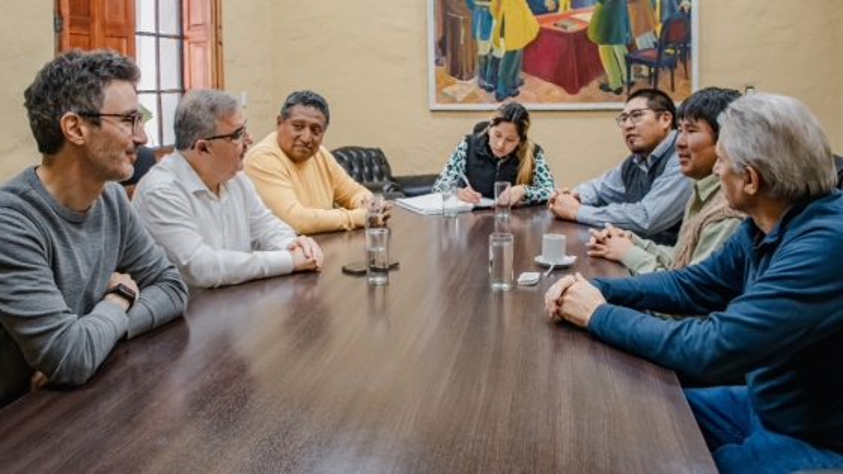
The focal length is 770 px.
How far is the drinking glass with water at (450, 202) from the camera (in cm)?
362.3
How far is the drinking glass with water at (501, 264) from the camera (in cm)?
222.5
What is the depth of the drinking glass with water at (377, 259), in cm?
234.4
